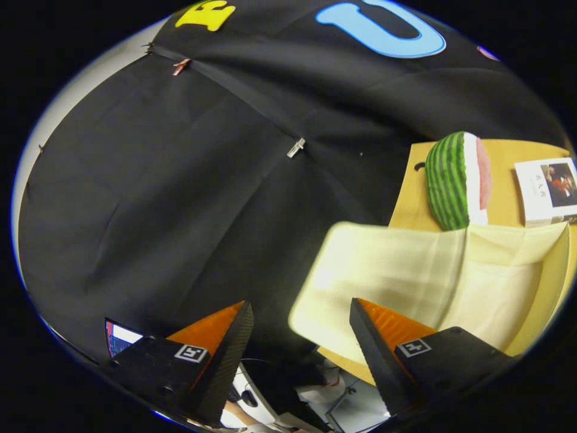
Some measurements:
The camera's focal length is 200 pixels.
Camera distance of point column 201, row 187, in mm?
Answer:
Approximately 606 millimeters.
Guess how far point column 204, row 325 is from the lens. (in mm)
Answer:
Approximately 96 millimeters.
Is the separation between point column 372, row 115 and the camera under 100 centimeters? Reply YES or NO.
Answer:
YES.
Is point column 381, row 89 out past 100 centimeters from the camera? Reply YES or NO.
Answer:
NO.
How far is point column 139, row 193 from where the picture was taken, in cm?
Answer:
Approximately 49.0 centimeters.
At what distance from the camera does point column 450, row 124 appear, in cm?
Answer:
Approximately 41.6 centimeters.
